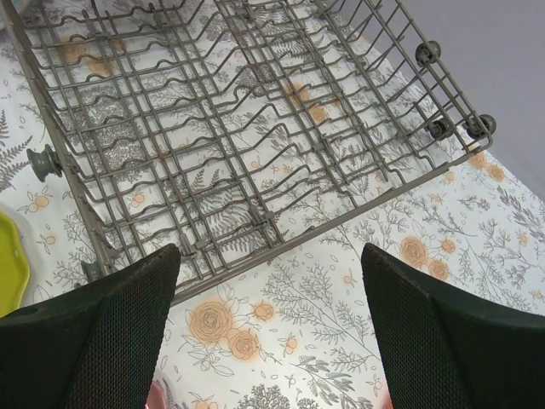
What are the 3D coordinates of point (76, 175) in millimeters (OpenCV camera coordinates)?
(-162, -27, 274)

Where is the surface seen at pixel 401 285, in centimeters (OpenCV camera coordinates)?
(4.0, 2.4, 10.3)

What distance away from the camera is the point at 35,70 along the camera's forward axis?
31.3cm

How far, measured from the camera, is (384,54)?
47.0 cm

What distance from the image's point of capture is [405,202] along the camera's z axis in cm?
44.9

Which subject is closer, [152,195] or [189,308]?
[189,308]

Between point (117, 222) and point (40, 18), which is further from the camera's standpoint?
point (40, 18)

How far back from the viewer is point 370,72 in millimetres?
509

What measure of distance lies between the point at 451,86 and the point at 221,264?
409 mm

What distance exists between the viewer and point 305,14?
0.518m

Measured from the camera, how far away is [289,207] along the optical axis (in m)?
0.398

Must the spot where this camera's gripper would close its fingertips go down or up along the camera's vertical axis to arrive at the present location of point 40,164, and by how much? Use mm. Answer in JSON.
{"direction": "up", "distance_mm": 55}

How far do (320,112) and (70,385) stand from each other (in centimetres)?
43.9

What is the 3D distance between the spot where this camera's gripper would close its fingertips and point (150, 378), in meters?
0.067

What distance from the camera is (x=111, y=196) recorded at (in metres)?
0.352

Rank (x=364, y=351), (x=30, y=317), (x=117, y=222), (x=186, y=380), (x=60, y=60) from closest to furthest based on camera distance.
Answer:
(x=30, y=317)
(x=186, y=380)
(x=117, y=222)
(x=364, y=351)
(x=60, y=60)

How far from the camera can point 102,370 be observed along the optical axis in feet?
0.274

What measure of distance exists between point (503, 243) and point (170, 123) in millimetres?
478

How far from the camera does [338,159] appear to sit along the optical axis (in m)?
0.443

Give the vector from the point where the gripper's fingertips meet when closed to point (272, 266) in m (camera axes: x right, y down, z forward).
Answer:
(0.001, 0.046, 0.227)

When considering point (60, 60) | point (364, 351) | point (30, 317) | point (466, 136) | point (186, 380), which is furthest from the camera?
point (466, 136)

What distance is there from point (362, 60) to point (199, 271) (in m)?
0.400

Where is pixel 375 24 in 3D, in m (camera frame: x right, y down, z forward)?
(0.156, -0.278, 0.501)

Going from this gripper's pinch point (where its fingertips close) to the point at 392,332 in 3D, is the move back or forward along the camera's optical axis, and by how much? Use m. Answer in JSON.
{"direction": "back", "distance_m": 0.038}

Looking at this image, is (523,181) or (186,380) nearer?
(186,380)

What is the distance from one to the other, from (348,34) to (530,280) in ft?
1.471

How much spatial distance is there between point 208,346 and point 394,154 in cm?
34.5
